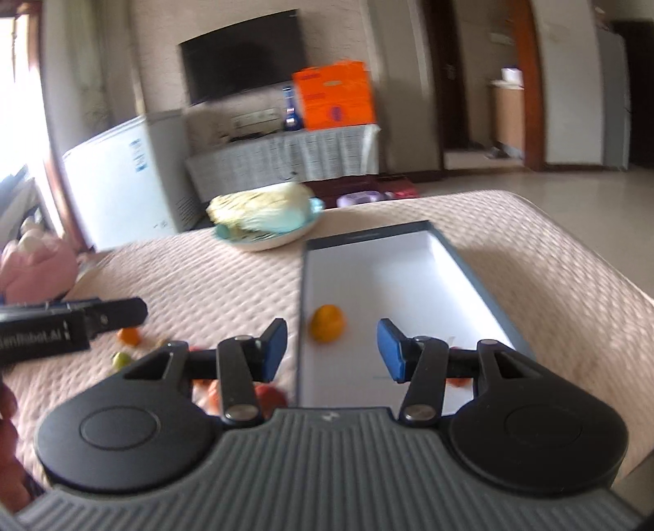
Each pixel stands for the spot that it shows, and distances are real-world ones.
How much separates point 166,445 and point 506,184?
246.6 cm

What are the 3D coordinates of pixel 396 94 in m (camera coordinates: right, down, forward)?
(0.452, -1.092, 1.884)

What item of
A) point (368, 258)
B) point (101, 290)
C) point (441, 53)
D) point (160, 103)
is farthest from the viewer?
point (441, 53)

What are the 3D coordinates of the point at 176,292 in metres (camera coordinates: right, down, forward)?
(-0.235, 0.062, 0.413)

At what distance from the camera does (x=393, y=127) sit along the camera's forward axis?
199.7 centimetres

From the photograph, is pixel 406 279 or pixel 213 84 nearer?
pixel 406 279

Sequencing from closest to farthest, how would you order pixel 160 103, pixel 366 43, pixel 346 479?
pixel 346 479, pixel 366 43, pixel 160 103

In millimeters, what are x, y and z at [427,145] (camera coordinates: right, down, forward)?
(701, -774, 2059)

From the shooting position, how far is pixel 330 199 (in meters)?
1.805

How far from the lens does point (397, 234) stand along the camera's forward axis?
0.400m

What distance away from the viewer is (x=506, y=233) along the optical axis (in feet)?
1.351

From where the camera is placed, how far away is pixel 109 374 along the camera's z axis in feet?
0.871

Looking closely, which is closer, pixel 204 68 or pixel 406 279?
pixel 406 279

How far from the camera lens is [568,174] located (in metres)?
2.083

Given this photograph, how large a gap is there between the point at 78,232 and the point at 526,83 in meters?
3.838

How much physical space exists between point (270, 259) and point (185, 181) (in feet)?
5.901

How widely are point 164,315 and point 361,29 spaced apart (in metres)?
2.157

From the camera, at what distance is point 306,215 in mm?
508

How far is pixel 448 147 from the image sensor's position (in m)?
3.135

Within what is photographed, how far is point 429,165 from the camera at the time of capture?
84.12 inches

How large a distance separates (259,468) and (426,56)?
7.541ft

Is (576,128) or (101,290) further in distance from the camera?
(576,128)

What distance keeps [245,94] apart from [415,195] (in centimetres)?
141.5
